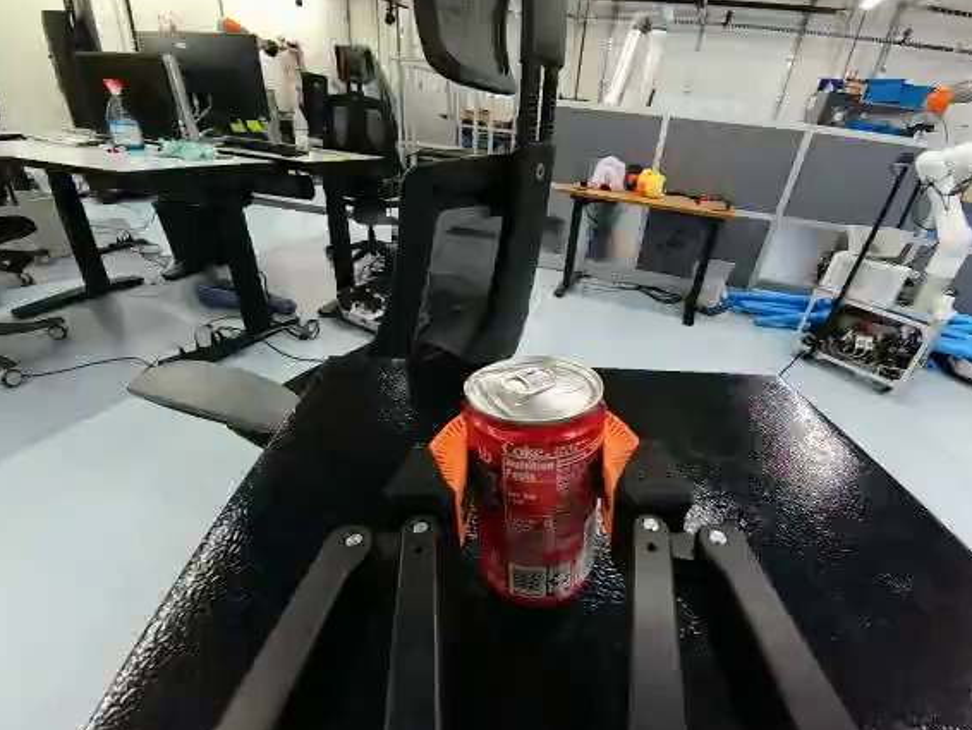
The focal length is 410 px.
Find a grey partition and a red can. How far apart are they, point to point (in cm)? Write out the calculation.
Grey partition: pixel (730, 177), depth ≈ 259.2 cm
Red can: pixel (536, 485), depth ≈ 15.7 cm
Gap in the image plane ≈ 173.5 cm
Depth gap = 259.2 − 15.7 = 243.5 cm
Total distance = √(gap in the image plane² + depth gap²) = √(173.5² + 243.5²) = 299.0 cm
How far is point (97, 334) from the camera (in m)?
1.85
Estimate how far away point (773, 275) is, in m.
2.90
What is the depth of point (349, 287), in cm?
230.5
